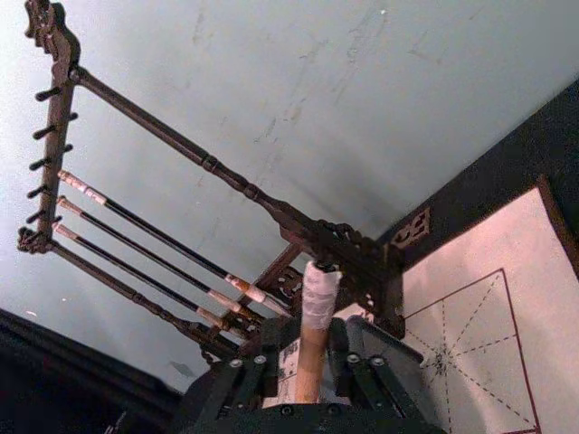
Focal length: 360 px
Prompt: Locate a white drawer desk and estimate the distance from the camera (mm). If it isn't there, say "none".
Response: none

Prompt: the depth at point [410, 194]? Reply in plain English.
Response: Point [410, 194] lies at roughly 388 millimetres from the camera.

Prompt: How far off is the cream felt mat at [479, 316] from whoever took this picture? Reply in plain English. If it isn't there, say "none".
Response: In camera coordinates, the cream felt mat at [479, 316] has a depth of 226 millimetres.

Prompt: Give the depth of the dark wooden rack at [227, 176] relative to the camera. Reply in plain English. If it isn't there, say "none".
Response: The distance from the camera to the dark wooden rack at [227, 176] is 291 millimetres.

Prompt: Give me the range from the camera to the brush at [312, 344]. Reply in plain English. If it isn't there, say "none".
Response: From the viewpoint of this photo, the brush at [312, 344] is 150 millimetres away.

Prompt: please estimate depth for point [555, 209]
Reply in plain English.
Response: The range from the camera to point [555, 209] is 216 millimetres.

